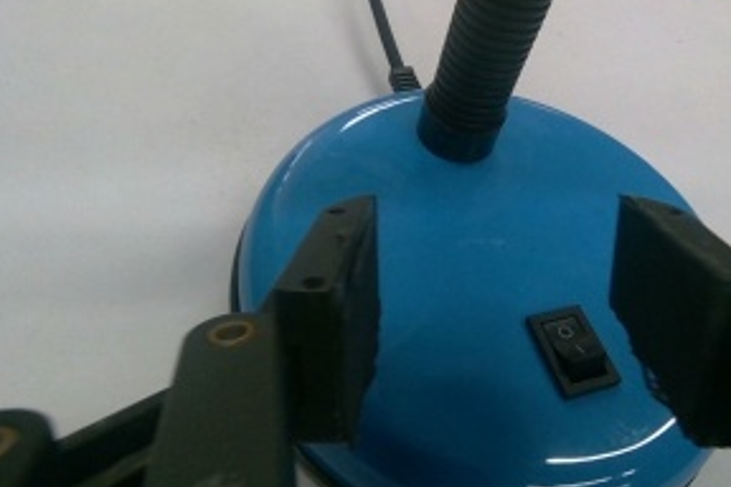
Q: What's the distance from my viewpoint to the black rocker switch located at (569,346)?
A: 12.7cm
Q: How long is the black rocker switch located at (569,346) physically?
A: 1.9cm
